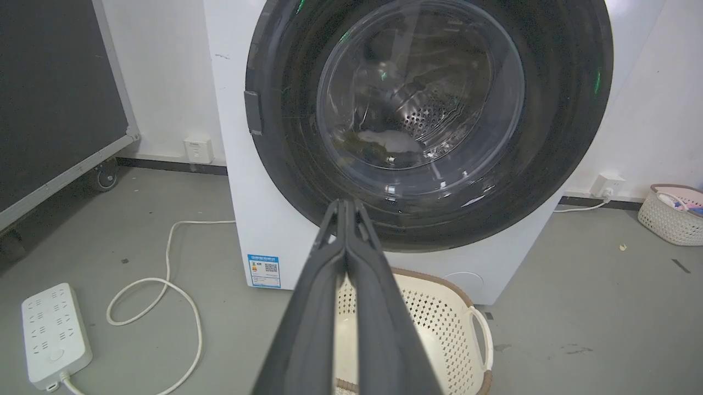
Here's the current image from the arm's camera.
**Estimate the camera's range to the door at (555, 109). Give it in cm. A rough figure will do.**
Somewhere near 36 centimeters.

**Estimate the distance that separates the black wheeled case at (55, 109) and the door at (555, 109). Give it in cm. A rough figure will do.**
It's about 117 centimeters.

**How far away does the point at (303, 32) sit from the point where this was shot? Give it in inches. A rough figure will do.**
Estimated at 14 inches.

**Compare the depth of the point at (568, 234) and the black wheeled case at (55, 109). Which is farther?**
That would be the point at (568, 234).

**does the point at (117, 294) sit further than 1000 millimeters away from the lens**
No

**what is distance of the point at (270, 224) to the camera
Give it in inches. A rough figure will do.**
21 inches from the camera.

